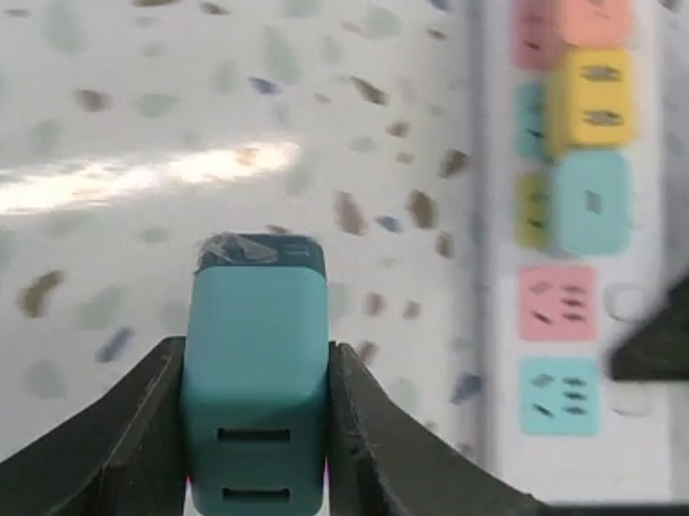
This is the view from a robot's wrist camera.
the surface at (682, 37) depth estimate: 452 mm
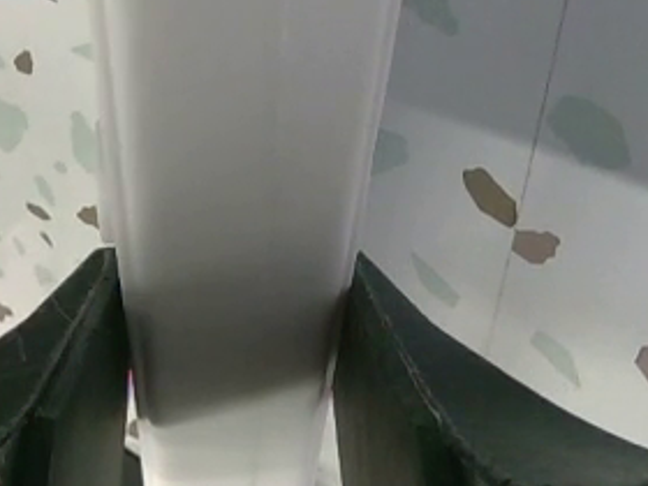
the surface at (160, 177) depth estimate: 100 mm
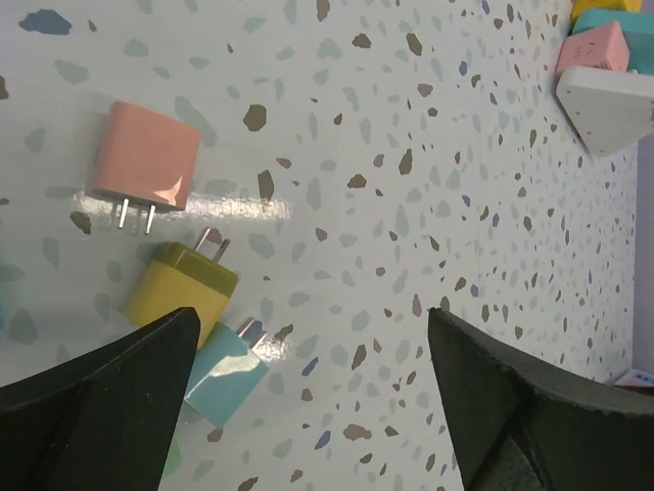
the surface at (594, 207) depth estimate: 591 mm
